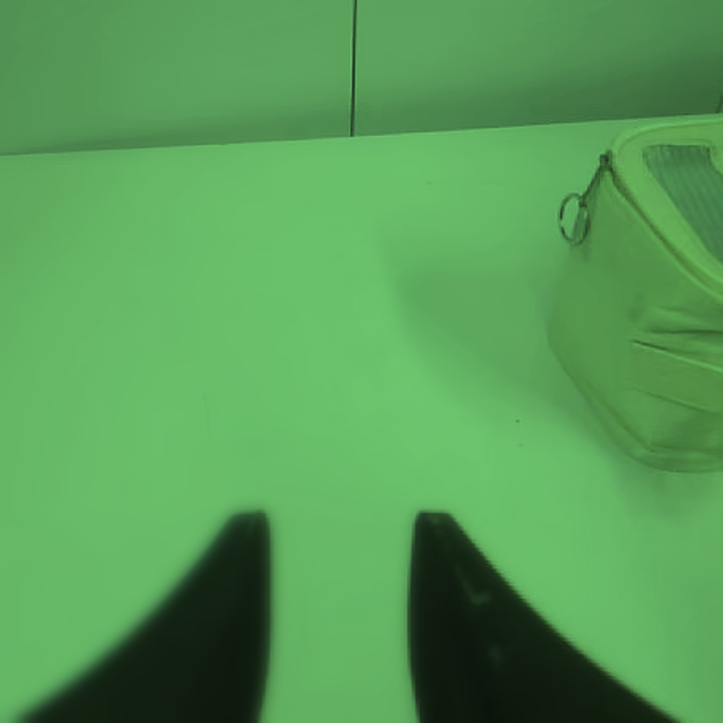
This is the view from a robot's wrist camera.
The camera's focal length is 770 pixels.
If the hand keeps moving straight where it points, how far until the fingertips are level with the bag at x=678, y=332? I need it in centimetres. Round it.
About 26 centimeters.
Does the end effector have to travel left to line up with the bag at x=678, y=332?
No.
